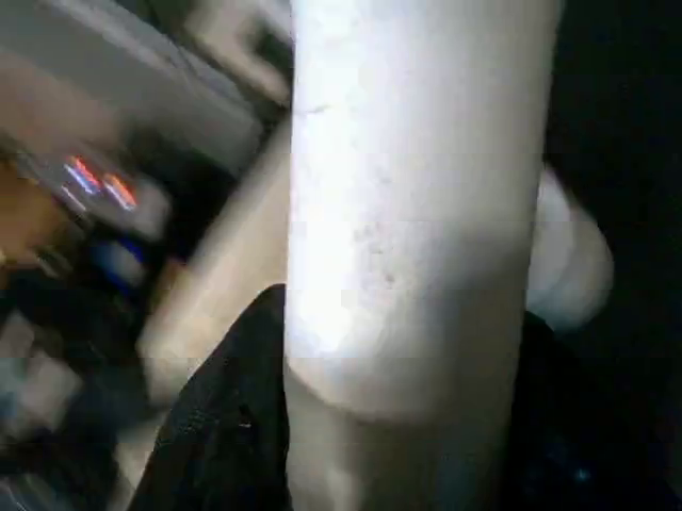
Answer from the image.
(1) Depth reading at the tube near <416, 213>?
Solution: I'd say 6.2 cm.
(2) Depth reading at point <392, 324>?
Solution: I'd say 6.5 cm.
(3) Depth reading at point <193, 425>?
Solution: I'd say 6.4 cm.
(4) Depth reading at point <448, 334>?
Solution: I'd say 6.5 cm.
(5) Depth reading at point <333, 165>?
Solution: I'd say 6.5 cm.
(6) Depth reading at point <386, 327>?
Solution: I'd say 6.5 cm.
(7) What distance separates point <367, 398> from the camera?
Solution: Looks like 6.7 cm.
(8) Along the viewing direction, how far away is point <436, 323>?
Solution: That's 6.5 cm.
